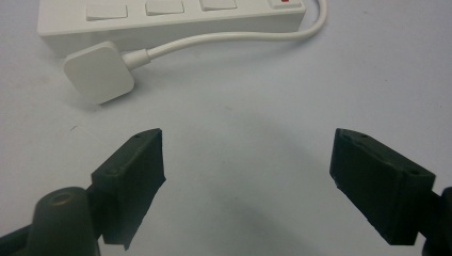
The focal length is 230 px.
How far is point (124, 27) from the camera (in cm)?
17.5
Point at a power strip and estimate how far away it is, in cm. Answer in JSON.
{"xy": [142, 24], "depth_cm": 17.7}
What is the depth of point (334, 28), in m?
0.225
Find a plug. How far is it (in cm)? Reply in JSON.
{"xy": [98, 68], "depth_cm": 15.3}
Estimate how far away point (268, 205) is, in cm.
15.8
